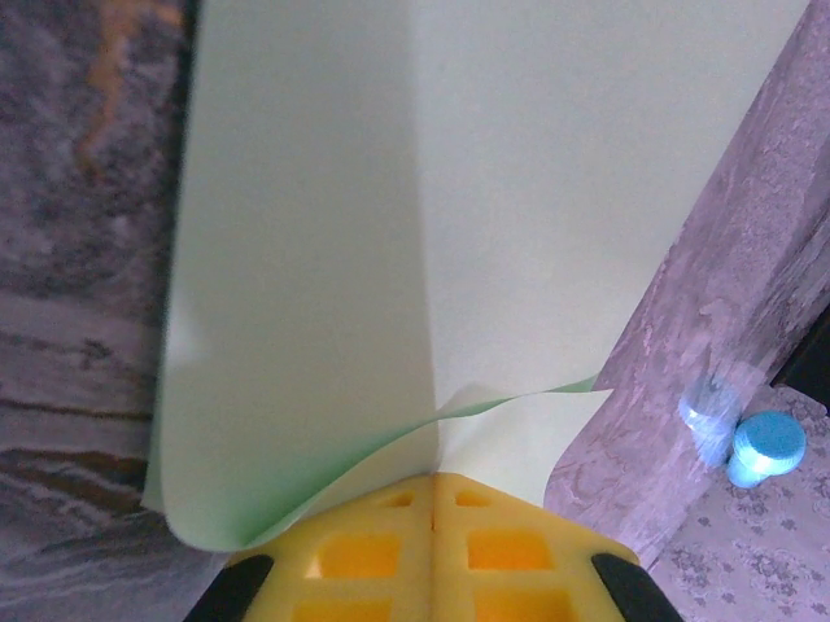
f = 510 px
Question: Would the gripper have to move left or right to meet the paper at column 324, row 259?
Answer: left

